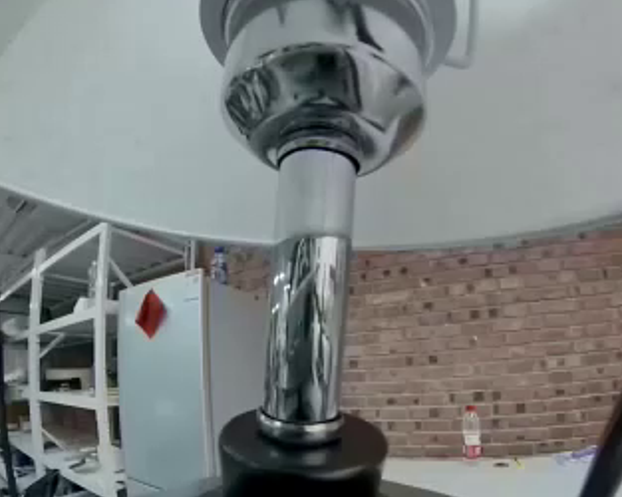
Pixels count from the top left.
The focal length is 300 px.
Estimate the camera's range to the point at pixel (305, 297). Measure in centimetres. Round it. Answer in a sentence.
The image puts the point at pixel (305, 297) at a depth of 7cm.
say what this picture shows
A shiny chrome post on a black base rises in front of the camera towards a big white surface overhead, with a room behind it.
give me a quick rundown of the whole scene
A chrome post with a black base fills the middle of the view, under a large curved white surface. Behind it on the left are white shelves and a tall pale cabinet with a red diamond on it. On the right there's a brick-patterned wall with a clear bottle in front of it.
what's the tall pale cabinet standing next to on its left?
White shelving unit
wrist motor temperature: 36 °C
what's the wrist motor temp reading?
The wrist motor is at 36 °C.
